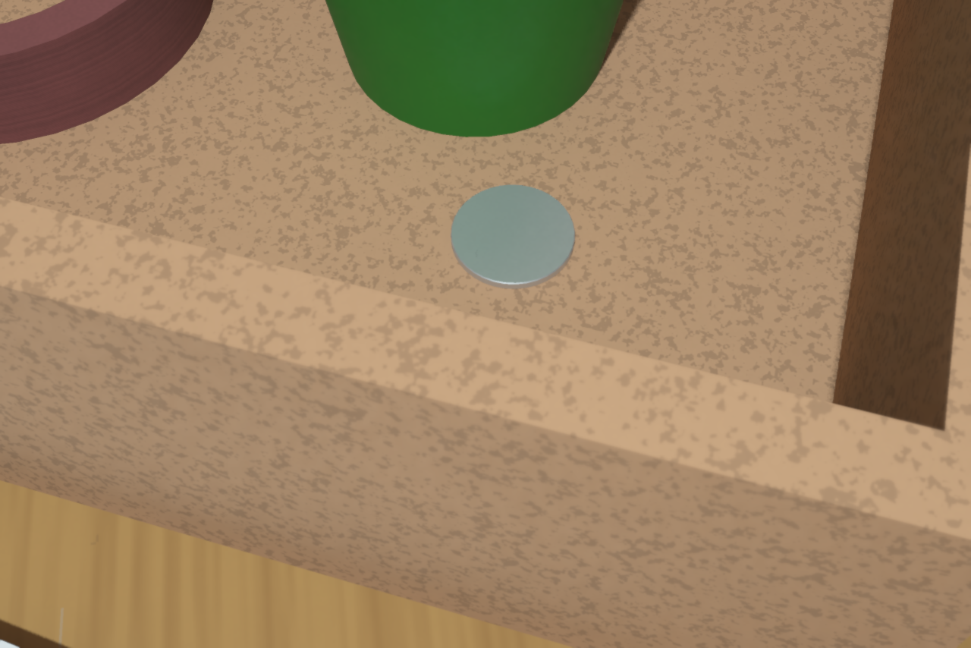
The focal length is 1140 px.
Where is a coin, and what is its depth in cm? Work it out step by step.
Pixel: (513, 236)
Opposite edges: (450, 236), (574, 236)
Size in pixels = 574 − 450 = 124 px
True size ≈ 2.5 cm
Distance from the camera = focal length × true size / size in pixels = 1140 × 2.5 / 124 = 23.0 cm
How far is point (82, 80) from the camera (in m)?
0.240
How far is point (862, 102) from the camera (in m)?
0.251
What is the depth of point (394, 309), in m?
0.136
